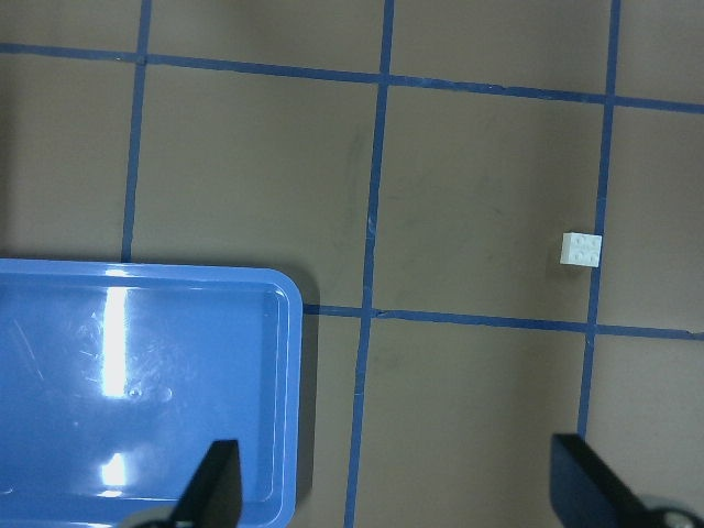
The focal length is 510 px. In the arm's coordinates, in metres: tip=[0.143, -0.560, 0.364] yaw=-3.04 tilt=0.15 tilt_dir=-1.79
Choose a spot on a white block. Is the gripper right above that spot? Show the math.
White block: at (580, 248)
Where the gripper would land: (351, 333)
Error right in the picture ~ 0.235 m
Error up in the picture ~ 0.082 m
Picture right, in the arm's axes = (cos(yaw), sin(yaw)) = (cos(-3.04), sin(-3.04)) = (-0.995, -0.101)
Picture up, in the arm's axes = (-sin(yaw), cos(yaw)) = (0.101, -0.995)
Move = error right * picture right + error up * picture up = 0.235 * (-0.995, -0.101) + 0.082 * (0.101, -0.995) = (-0.226, -0.105) m
Goal = tip + move = (0.143, -0.560) + (-0.226, -0.105) = (-0.083, -0.665) m
Length of the move = sqrt((-0.226)**2 + (-0.105)**2) = 0.249 m
Lined up (within 0.02 m)? 0.249 >= 0.02, so no
